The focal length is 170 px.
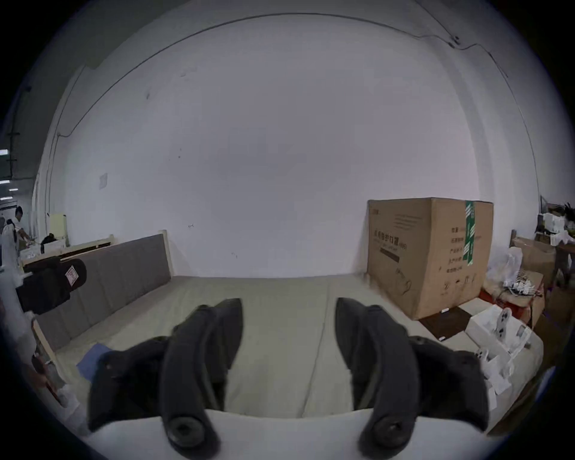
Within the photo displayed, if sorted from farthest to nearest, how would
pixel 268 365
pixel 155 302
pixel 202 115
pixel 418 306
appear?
pixel 202 115
pixel 155 302
pixel 418 306
pixel 268 365

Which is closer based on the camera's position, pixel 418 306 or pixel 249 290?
pixel 418 306

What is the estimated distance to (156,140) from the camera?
3.432ft

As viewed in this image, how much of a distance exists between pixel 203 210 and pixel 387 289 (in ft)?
4.158

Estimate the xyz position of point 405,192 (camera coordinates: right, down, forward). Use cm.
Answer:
(84.6, -27.2, 101.7)

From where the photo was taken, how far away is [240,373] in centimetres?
37.0

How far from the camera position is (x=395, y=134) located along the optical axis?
951 mm

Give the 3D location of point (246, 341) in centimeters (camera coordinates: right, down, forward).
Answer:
(-14.8, 40.3, 52.1)

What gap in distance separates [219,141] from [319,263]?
3.610 feet

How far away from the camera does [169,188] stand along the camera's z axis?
3.609 ft

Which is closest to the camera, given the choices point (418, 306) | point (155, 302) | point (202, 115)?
point (418, 306)

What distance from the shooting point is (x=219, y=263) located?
1.154 meters

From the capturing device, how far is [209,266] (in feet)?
3.811

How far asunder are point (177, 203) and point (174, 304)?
0.745 metres

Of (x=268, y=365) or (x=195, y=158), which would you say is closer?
(x=268, y=365)

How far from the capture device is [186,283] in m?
1.035

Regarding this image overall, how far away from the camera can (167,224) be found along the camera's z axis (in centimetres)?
113.9

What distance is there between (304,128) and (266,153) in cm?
30.5

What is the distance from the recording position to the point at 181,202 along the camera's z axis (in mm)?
1110

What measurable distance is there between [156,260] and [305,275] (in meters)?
1.086

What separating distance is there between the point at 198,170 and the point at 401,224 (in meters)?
1.295

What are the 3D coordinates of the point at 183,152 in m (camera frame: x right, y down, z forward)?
(-0.797, -0.595, 1.057)
